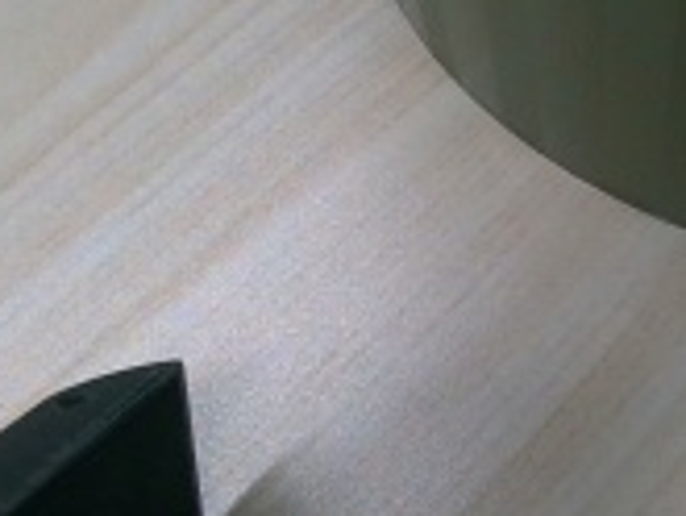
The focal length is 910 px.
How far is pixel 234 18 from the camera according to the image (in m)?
0.143

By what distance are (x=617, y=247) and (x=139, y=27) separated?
79 millimetres

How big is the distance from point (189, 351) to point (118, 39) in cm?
5.4

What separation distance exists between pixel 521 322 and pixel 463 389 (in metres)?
0.011

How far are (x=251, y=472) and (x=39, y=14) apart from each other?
8.2 cm

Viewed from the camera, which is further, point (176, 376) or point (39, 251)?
point (39, 251)

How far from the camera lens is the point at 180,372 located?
3.47 inches

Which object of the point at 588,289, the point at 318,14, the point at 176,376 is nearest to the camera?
the point at 176,376

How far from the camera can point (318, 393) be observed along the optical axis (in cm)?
10.9

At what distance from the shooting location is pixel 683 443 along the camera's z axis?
0.315 feet

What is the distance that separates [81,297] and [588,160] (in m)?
0.066

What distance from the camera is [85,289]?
4.85 inches

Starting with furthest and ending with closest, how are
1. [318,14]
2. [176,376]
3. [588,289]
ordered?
[318,14]
[588,289]
[176,376]

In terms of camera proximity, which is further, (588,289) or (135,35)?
(135,35)

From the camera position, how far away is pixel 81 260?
0.126 m

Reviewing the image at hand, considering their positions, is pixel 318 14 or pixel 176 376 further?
pixel 318 14

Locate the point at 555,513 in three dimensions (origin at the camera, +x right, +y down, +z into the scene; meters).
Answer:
(0.023, 0.028, 0.095)

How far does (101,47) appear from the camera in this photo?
0.145m

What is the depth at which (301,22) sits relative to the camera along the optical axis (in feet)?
0.462

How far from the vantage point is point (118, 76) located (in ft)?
0.463

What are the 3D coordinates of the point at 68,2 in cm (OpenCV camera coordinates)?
(-3.9, -3.8, 15.1)

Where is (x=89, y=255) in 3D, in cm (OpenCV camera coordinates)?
(-3.1, 0.0, 12.6)

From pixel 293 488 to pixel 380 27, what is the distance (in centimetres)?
7.0
